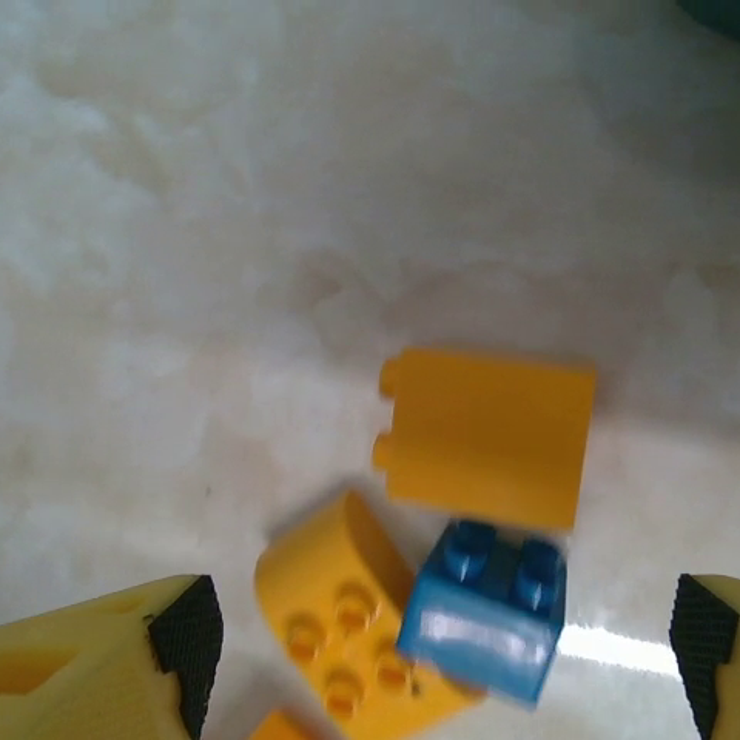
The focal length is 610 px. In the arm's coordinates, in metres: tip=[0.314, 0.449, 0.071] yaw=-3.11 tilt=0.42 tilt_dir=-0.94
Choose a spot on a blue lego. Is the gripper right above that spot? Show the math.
Blue lego: at (483, 609)
Spot straight below the gripper: (482, 539)
Offset right in the image: about 0.000 m
Offset up in the image: about -0.015 m
Image right, in the arm's axes = (cos(yaw), sin(yaw)) = (cos(-3.11), sin(-3.11)) = (-1.000, -0.032)
Image up, in the arm's axes = (-sin(yaw), cos(yaw)) = (0.032, -1.000)
Move = offset right * image right + offset up * image up = 0.000 * (-1.000, -0.032) + (-0.015) * (0.032, -1.000) = (0.000, 0.015) m
New position = tip + move = (0.314, 0.449) + (0.000, 0.015) = (0.314, 0.464) m
Distance to move = sqrt(0.000^2 + 0.015^2) = 0.015 m
Lined up (within 0.02 m)? 0.015 < 0.02, so yes
